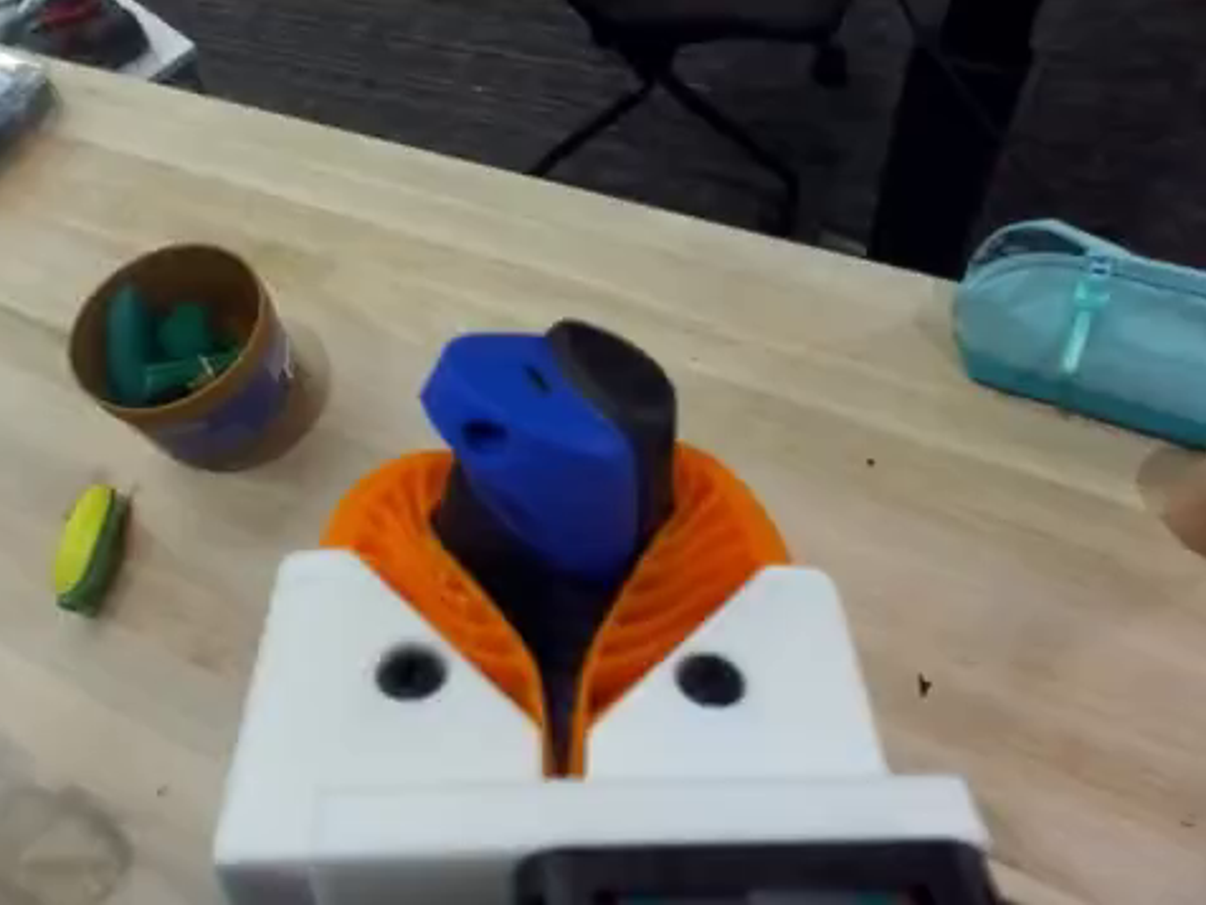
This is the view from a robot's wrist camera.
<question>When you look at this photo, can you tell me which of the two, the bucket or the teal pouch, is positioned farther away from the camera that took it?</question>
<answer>The bucket.</answer>
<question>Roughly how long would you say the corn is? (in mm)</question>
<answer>91 millimeters.</answer>
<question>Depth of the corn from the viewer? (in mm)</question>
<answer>636 millimeters.</answer>
